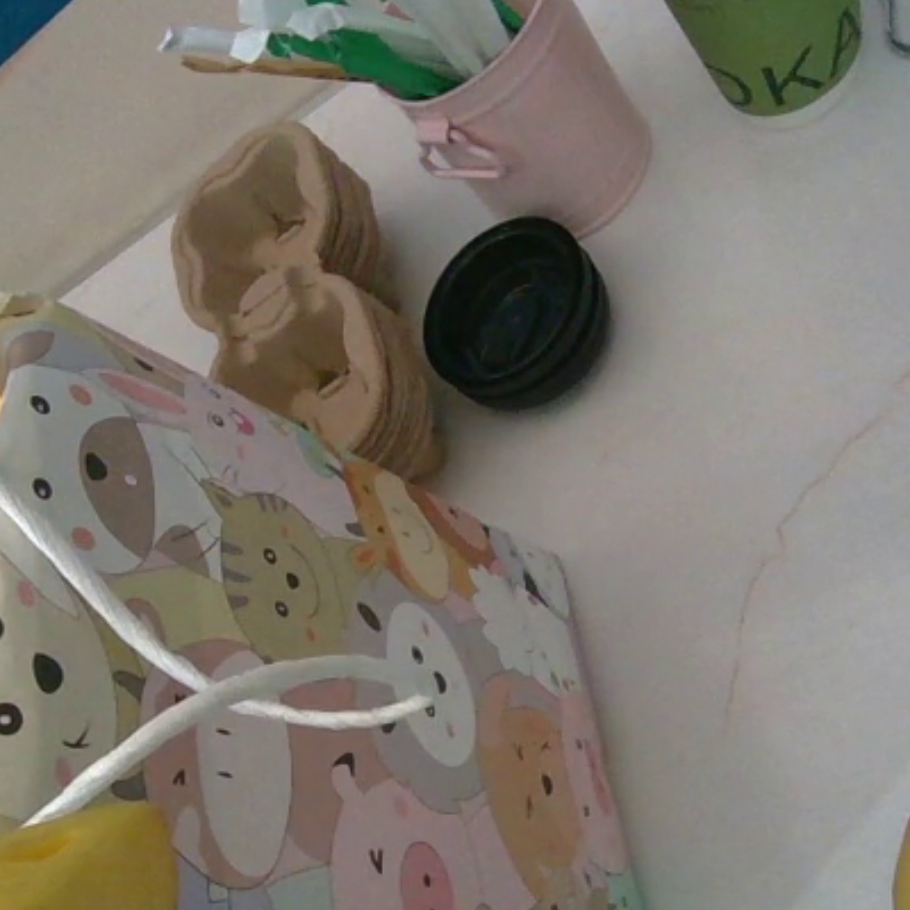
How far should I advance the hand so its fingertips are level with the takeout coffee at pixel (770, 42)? Looks like 13.8 in.
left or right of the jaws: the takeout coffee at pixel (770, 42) Right for the takeout coffee at pixel (770, 42).
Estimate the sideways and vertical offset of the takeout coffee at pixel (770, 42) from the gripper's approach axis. Move 3.8 in to the right and 3.5 in up.
